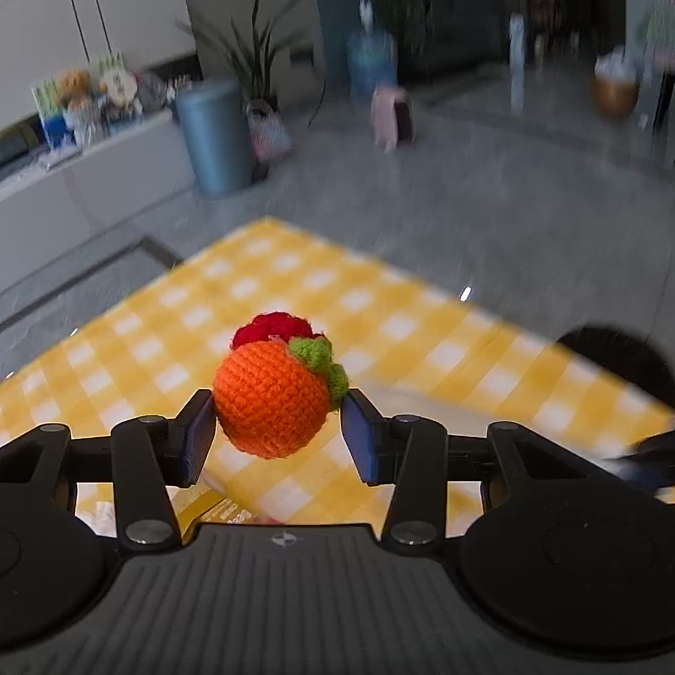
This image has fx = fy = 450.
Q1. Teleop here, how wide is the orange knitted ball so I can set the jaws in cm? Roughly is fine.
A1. 4 centimeters

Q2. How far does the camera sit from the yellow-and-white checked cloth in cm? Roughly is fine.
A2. 42 centimeters

